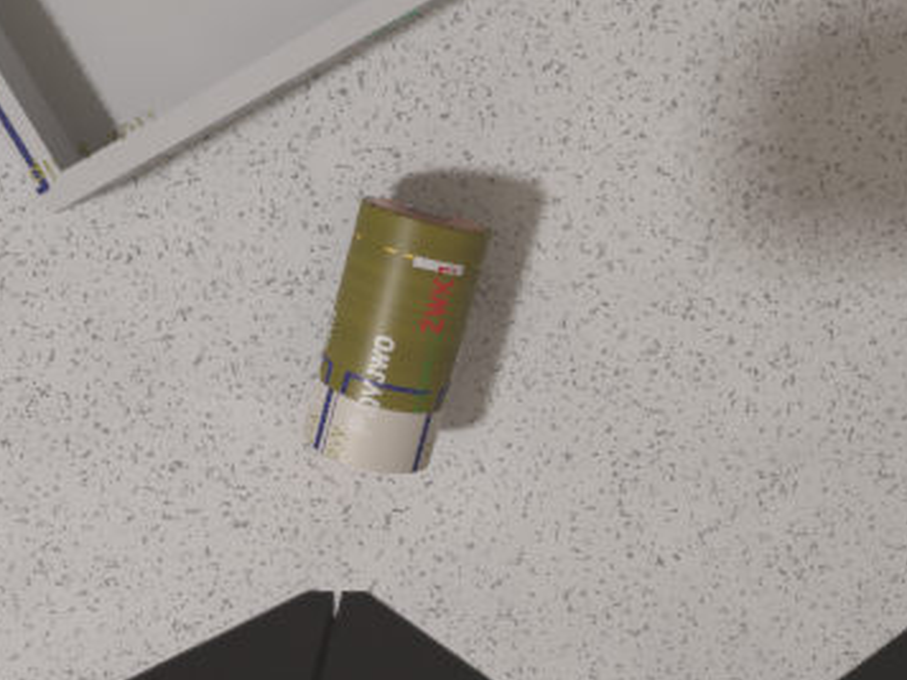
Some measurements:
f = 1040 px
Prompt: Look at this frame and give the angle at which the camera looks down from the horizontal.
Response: 76 degrees.

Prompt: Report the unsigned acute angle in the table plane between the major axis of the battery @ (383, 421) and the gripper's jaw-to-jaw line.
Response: 76 degrees.

